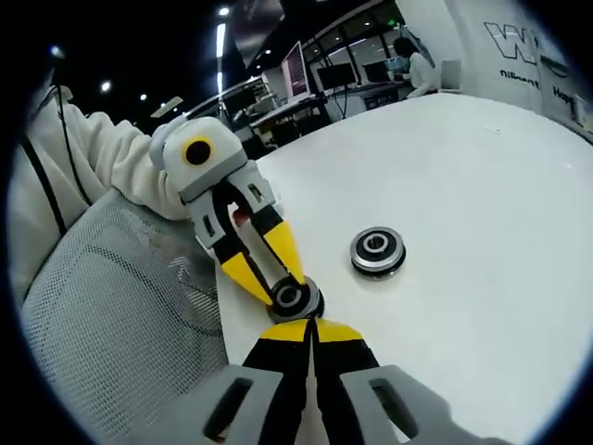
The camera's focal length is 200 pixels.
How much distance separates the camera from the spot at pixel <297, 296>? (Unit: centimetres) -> Somewhere near 13.1 cm.
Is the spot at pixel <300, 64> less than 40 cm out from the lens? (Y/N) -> N.
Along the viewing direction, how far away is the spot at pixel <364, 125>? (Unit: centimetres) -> Approximately 46.9 cm.
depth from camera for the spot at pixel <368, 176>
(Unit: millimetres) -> Roughly 257 mm.
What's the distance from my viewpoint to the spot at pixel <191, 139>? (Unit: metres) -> About 0.125 m.
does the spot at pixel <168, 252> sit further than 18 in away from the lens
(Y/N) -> N.
